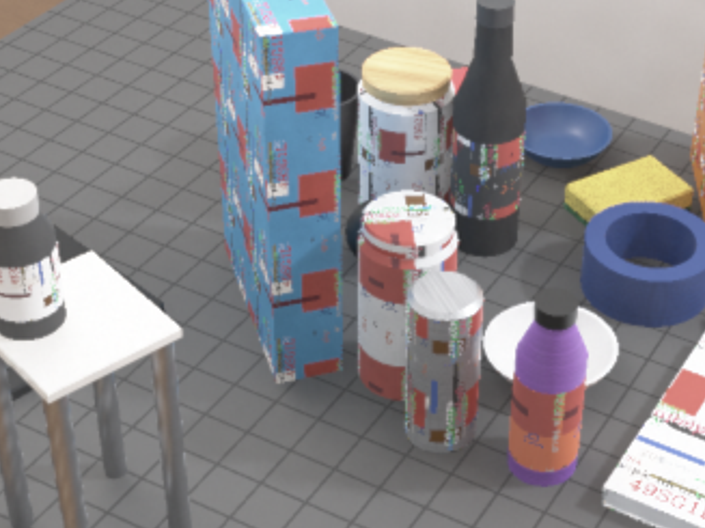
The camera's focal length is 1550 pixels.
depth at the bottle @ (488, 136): 1.24 m
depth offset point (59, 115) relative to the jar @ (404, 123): 0.23 m
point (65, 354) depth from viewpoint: 0.94 m
